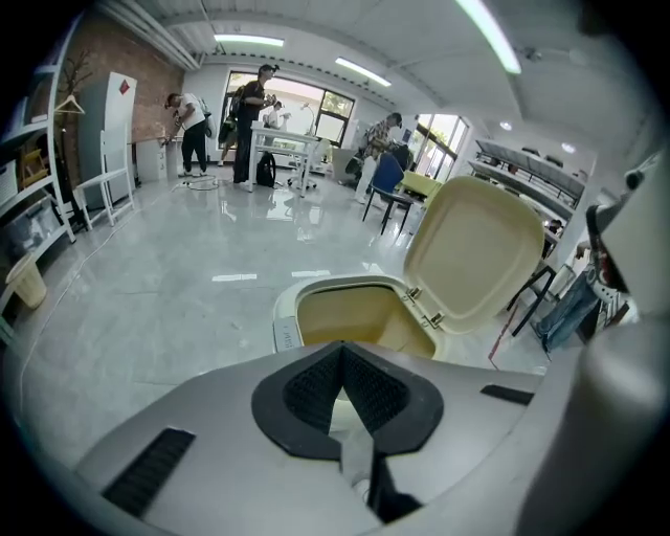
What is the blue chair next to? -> The blue chair is next to a yellowish-green table.
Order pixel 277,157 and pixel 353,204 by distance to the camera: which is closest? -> pixel 353,204
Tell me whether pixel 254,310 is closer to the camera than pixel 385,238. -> yes
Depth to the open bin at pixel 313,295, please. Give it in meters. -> 0.26 meters
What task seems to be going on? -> Possibly opening or closing a bin's lid
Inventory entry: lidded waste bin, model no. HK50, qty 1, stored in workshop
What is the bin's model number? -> HK50
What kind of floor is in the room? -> A shiny, light grey floor
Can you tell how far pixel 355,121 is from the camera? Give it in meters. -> 3.52 meters
